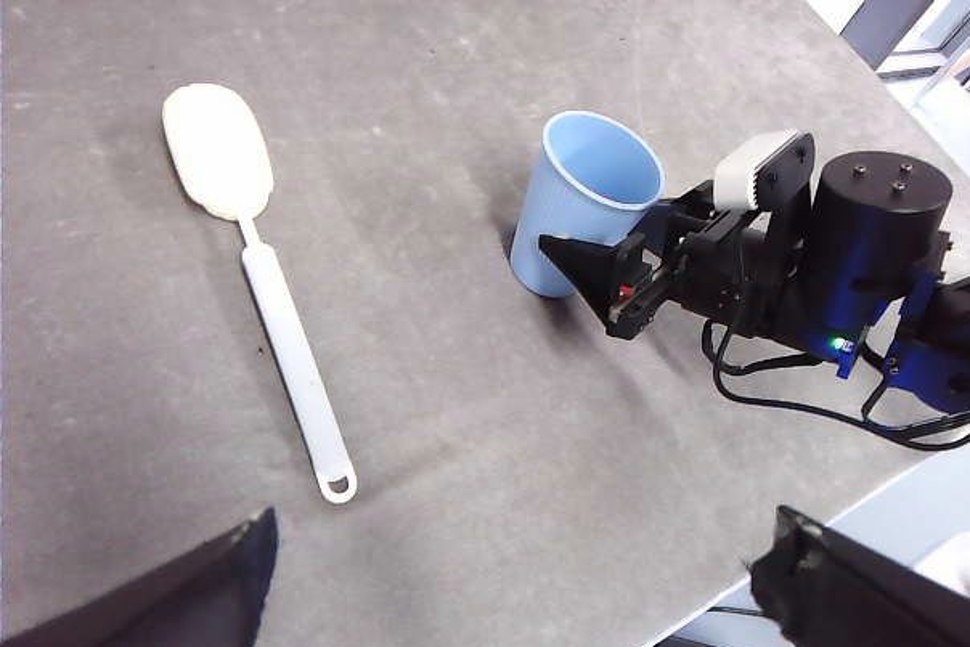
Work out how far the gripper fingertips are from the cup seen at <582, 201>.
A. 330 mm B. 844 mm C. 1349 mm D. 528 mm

A. 330 mm

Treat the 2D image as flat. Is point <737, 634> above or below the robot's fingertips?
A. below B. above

A. below

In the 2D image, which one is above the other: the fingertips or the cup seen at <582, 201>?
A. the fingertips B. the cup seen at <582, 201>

B. the cup seen at <582, 201>

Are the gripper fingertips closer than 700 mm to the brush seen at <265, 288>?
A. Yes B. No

A. Yes

